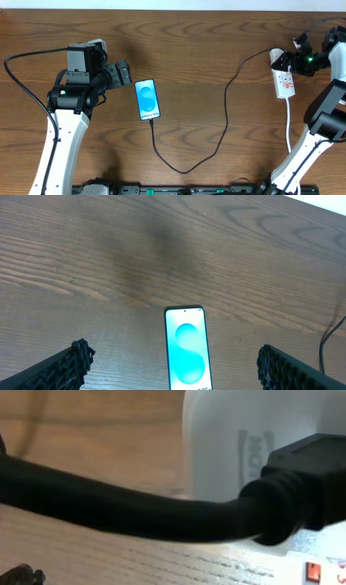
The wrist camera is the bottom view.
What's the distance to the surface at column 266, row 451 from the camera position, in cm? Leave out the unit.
8.6
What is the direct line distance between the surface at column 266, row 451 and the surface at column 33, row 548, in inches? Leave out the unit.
7.7
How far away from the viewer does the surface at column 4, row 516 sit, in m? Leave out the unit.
0.258
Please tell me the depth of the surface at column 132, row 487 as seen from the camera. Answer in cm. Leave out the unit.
19.4
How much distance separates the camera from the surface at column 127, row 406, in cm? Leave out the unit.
18.2
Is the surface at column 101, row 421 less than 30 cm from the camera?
Yes.
